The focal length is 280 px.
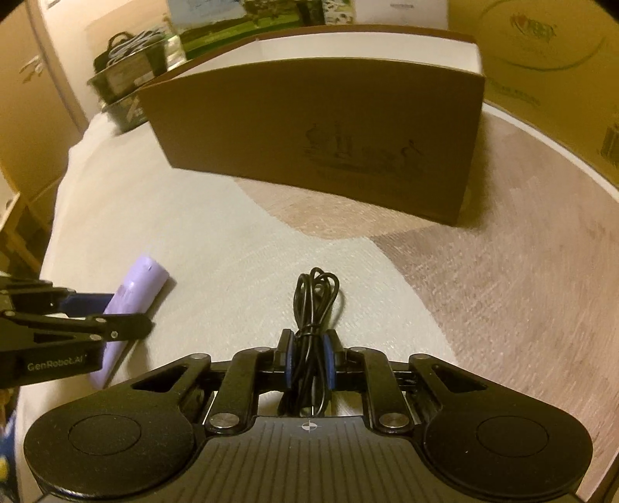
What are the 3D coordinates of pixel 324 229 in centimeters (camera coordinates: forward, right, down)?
(21.9, 1.2, -3.0)

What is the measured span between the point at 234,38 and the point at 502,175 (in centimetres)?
57.9

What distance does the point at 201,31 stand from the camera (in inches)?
16.48

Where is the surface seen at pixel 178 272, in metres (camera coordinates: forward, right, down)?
(0.218, -0.105, 0.003)

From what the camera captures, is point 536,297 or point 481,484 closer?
point 481,484

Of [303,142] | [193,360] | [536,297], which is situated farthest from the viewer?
[303,142]

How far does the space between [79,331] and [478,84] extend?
0.25m

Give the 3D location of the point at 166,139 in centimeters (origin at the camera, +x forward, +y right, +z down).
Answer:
(28.4, -16.5, -15.0)

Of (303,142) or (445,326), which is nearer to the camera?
(445,326)

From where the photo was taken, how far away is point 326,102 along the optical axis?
0.560 feet

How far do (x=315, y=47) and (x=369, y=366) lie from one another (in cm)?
43.7

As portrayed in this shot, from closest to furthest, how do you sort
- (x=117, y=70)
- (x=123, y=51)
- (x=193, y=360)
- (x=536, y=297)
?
(x=193, y=360), (x=536, y=297), (x=117, y=70), (x=123, y=51)

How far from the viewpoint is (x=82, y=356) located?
0.369 feet

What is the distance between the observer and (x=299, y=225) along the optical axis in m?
0.23

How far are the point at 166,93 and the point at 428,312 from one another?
29.7 cm

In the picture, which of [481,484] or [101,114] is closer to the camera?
[481,484]

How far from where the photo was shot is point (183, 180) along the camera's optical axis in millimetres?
303

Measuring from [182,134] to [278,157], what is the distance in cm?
12.4

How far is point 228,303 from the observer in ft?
0.63

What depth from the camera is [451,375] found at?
0.08 metres

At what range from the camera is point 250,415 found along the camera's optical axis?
6.0cm

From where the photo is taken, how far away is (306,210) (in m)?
0.23

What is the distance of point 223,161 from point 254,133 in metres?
0.07
